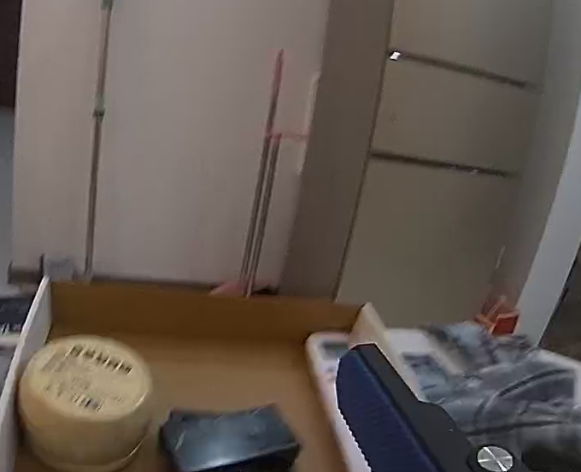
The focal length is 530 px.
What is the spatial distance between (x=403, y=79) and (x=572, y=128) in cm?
71.9

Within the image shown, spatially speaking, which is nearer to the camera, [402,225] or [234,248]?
[402,225]

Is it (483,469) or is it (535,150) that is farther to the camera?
(535,150)

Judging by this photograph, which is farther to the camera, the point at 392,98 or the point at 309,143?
the point at 309,143

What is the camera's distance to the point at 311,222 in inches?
64.82

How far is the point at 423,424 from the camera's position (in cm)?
8.9

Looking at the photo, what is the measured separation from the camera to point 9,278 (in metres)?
1.639

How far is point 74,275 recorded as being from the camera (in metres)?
1.649

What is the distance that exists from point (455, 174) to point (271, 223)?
688mm

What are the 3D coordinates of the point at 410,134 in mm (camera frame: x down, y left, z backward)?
(-243, -308, -1276)

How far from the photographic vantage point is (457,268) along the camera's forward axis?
4.903 feet

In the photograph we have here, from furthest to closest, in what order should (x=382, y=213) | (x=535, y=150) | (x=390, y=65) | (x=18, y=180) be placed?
(x=535, y=150) > (x=18, y=180) > (x=382, y=213) > (x=390, y=65)

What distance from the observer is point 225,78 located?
5.110 ft

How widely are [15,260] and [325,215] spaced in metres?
1.039

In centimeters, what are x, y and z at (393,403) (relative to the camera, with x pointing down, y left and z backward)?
(3.1, -2.1, -9.6)

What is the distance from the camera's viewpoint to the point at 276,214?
1794 millimetres

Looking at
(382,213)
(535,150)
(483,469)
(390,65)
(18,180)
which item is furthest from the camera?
(535,150)

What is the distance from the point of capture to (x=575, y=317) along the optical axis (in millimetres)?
2360

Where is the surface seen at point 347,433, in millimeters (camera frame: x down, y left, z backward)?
(120, -40, -308)

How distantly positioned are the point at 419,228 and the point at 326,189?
1.001 ft

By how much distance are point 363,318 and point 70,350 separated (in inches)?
8.56

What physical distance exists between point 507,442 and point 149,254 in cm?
153.4

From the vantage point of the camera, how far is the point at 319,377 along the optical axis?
35.1 cm
